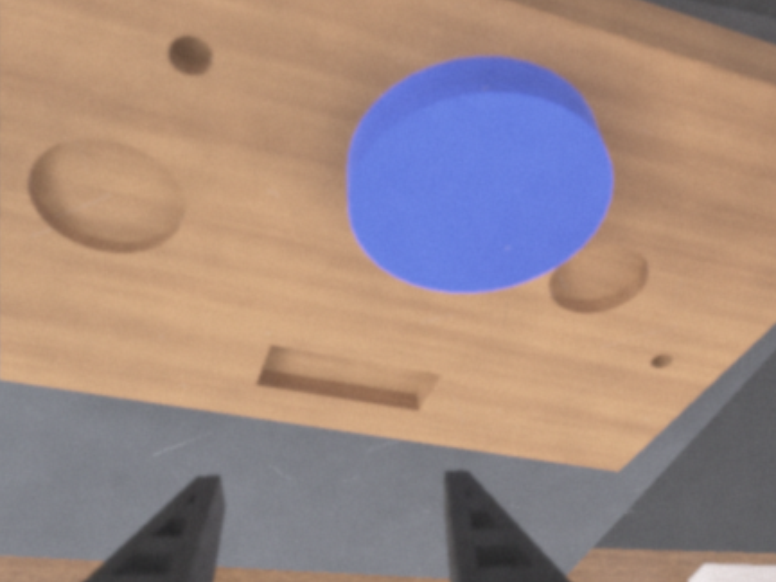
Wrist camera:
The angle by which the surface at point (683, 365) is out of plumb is 90°.
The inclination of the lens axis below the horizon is 42°.
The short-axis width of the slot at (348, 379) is 0.7 inches.
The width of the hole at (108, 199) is 1.2 inches.
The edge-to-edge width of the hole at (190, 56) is 0.3 inches.
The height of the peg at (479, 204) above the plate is 0.4 inches.
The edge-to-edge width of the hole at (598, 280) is 0.9 inches.
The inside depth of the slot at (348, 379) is 0.2 inches.
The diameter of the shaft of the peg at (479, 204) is 2.0 inches.
